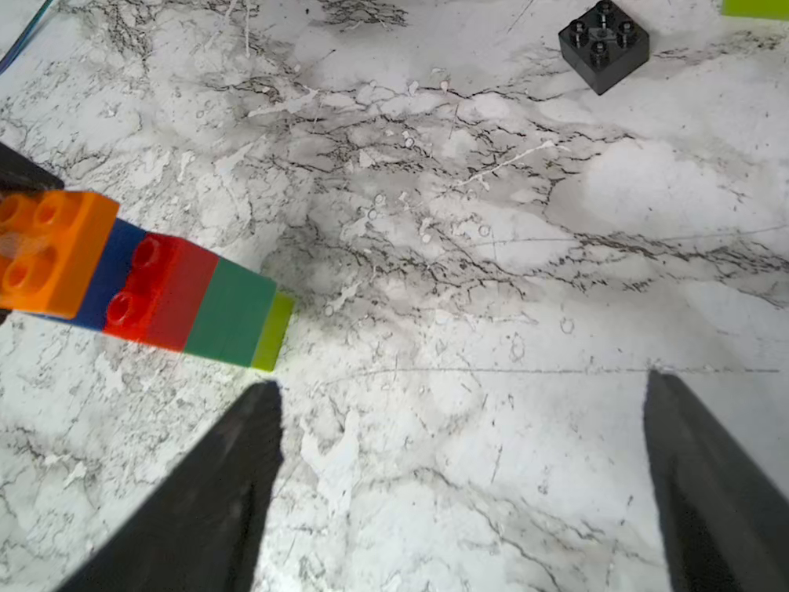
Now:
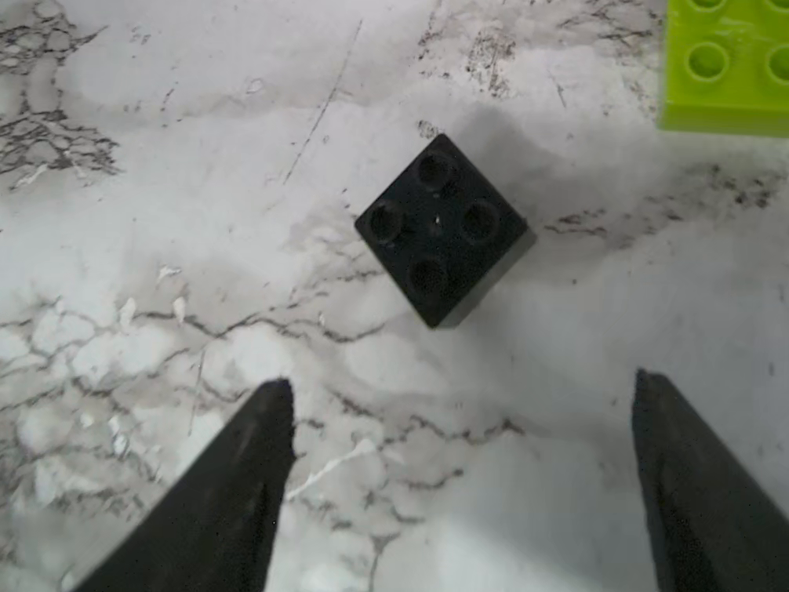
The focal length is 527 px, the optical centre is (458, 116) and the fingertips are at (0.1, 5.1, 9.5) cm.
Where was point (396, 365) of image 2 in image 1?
[567, 111]
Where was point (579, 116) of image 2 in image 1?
[677, 8]
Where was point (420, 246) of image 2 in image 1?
[594, 36]
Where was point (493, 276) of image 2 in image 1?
[628, 61]
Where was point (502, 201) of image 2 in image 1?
[638, 25]
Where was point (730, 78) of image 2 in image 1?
out of view
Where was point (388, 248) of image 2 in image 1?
[576, 40]
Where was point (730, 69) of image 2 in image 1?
out of view
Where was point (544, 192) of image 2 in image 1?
[655, 39]
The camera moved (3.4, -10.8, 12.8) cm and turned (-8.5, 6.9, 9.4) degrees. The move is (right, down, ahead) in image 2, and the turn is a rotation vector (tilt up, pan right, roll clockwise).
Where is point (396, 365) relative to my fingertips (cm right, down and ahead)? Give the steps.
In image 1: (567, 111)
Lens distortion: small
Corrected for the turn = (567, 111) rotated by (8.5, -6.9, -9.4) degrees = (495, 21)
Shift in y = 21 - 365 = -344 px
Pixels from centre = 21 - 116 = -95 px
Depth = (focal length * move down - pixels from centre * move ahead) / shift = (527 * (-10.8) - (-95) * 12.8) / (-344) = (-5691.6 - (-1216)) / (-344) = -4475.6 / (-344) = 13.0 cm
Right of the camera ≈ -1.5 cm
Down from the camera ≈ 5.7 cm
From the fingertips = (right, down, depth) - fingertips = (-1.5, 5.7, 13.0) - (0.1, 5.1, 9.5) = (-1.6, 0.6, 3.5) cm
Would the fingertips close on that exact spot? no
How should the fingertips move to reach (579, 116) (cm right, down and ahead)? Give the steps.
In image 1: (677, 8)
Lens distortion: small
Corrected for the turn = (677, 8) rotated by (8.5, -6.9, -9.4) degrees = (587, -100)
Shift in y = -100 - 116 = -216 px
Pixels from centre = -100 - 116 = -216 px
Depth = (focal length * move down - pixels from centre * move ahead) / shift = (527 * (-10.8) - (-216) * 12.8) / (-216) = (-5691.6 - (-2764.8)) / (-216) = -2926.8 / (-216) = 13.6 cm
Right of the camera = (x - centre x) * depth / focal length = (579 - 458) * 13.6 / 527 = 3.1 cm
Down from the camera = (y - centre y) * depth / focal length = (116 - 116) * 13.6 / 527 = 0.0 cm
From the fingertips = (right, down, depth) - fingertips = (3.1, 0.0, 13.6) - (0.1, 5.1, 9.5) = (3.0, -5.1, 4.1) cm
Would the fingertips close on that exact spot? no
